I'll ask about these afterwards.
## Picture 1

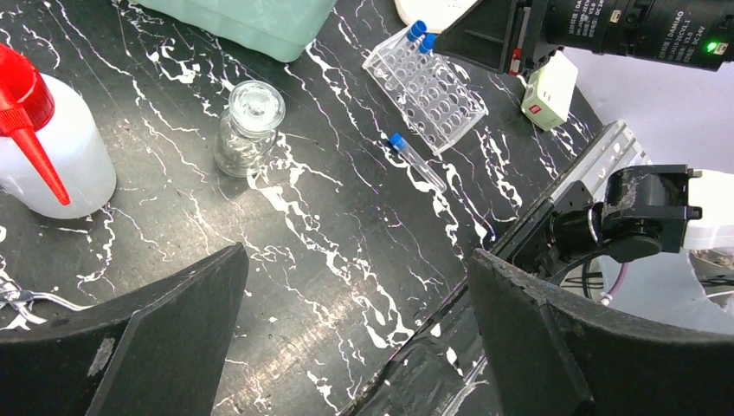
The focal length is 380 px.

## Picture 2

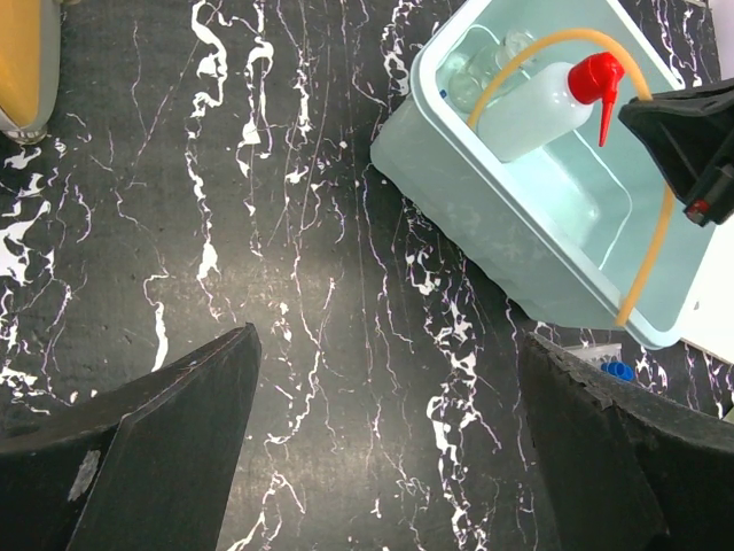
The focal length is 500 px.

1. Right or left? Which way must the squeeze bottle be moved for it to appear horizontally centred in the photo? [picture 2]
left
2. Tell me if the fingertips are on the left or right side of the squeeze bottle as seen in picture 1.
right
